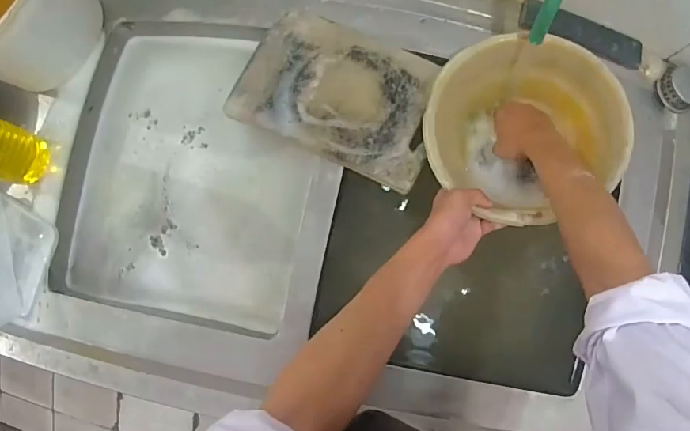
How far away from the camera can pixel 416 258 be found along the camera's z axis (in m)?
0.511

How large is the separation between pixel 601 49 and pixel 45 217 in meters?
0.893

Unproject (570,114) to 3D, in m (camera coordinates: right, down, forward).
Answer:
(0.320, -0.161, 0.651)

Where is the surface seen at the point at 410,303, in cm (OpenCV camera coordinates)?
(6.8, 9.2, 50.2)

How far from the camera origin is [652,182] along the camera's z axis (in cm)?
66.5

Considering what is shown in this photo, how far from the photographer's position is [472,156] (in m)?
0.686

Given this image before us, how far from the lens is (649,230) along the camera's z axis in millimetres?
655

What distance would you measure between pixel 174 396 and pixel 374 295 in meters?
0.369

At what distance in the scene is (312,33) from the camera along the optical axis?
683mm

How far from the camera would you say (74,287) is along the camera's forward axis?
0.740 meters

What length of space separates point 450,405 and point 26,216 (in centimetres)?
76.0

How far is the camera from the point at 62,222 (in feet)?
2.316

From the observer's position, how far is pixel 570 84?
23.84 inches

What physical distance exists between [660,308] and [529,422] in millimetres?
389

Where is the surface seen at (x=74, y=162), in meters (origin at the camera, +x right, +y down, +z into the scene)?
(-0.451, -0.111, 0.725)

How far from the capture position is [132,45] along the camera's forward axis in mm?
782
